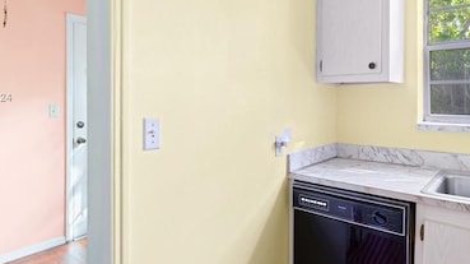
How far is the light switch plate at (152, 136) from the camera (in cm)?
125.1
